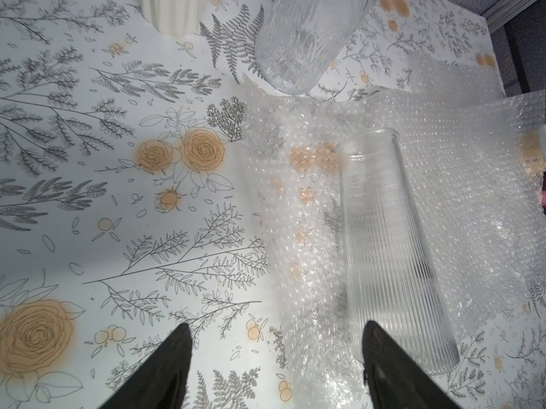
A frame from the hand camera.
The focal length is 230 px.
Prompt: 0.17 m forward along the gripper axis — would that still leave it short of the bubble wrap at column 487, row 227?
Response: yes

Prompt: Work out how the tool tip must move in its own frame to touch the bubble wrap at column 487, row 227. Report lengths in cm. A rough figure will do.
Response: right: 31 cm, down: 10 cm, forward: 23 cm

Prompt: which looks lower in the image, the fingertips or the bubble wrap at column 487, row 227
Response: the fingertips

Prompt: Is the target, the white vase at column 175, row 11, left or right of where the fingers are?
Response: left

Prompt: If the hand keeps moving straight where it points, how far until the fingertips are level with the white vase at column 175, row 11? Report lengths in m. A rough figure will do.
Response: 0.19 m

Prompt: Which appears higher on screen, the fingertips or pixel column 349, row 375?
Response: the fingertips

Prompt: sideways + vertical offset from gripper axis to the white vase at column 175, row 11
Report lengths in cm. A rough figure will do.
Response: left: 9 cm, up: 13 cm

